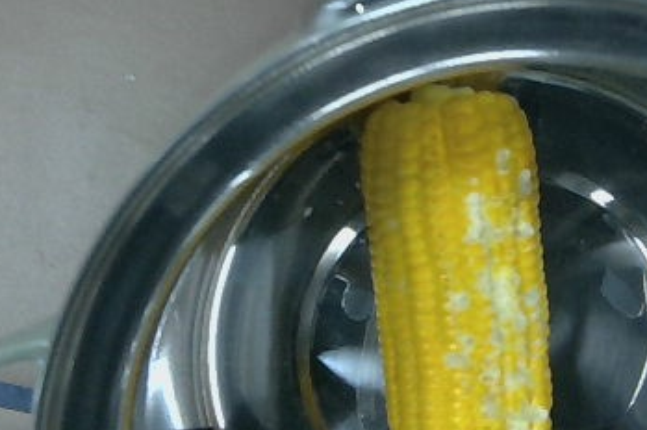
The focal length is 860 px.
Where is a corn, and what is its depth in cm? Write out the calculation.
Position in the image: (449, 175)
Edges: (380, 339), (548, 325)
Size in the image = sqrt((548 - 380)**2 + (339 - 325)**2) = 169 px
Physical size ~ 4.9 cm
Depth = focal length * physical size / size in the image = 860 * 4.9 / 169 = 24.9 cm
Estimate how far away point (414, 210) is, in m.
0.23
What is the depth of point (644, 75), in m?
0.20
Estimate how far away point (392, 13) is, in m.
0.19
